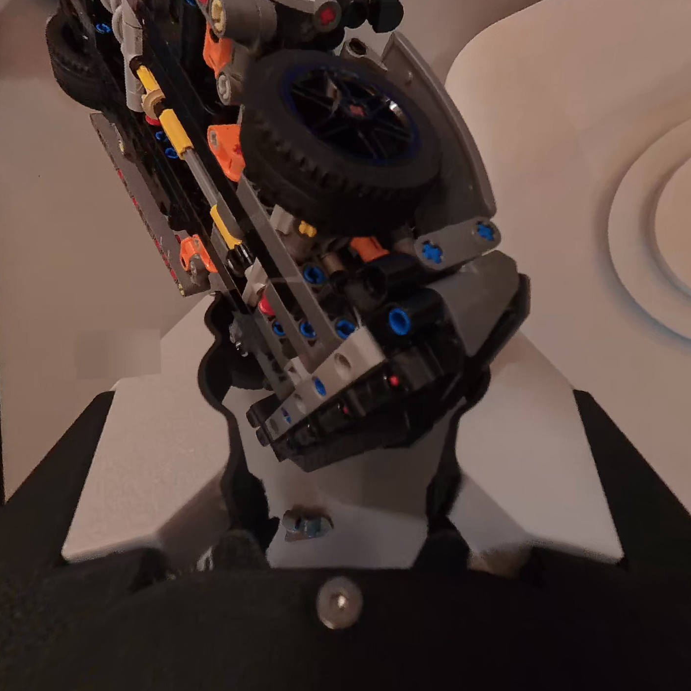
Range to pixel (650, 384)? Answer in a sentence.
From the viewpoint of this photo, pixel (650, 384) is 14.0 centimetres away.

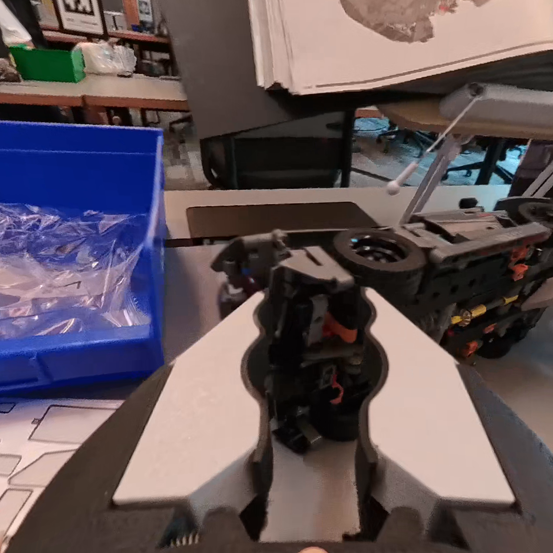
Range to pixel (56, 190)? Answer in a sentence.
From the viewpoint of this photo, pixel (56, 190) is 43.1 centimetres away.

